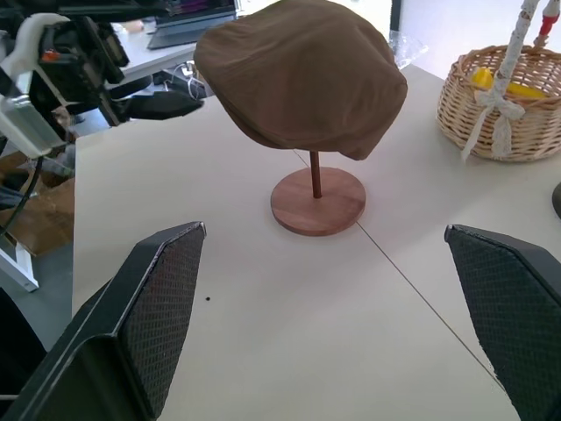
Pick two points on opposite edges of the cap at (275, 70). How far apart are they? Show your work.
Real size ~ 21.4 cm
Edge pixels: (194, 59), (406, 89)
Size in the image = sqrt((406 - 194)**2 + (89 - 59)**2) = 214 px
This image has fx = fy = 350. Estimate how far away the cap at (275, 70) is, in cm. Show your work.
Distance from the camera = focal length * real size / size in the image = 350 * 21.4 / 214 = 35.0 cm
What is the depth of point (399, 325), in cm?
35.5
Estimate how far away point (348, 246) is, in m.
0.44
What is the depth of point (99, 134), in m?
0.74
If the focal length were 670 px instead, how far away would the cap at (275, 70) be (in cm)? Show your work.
Distance from the camera = focal length * real size / size in the image = 670 * 21.4 / 214 = 67.0 cm
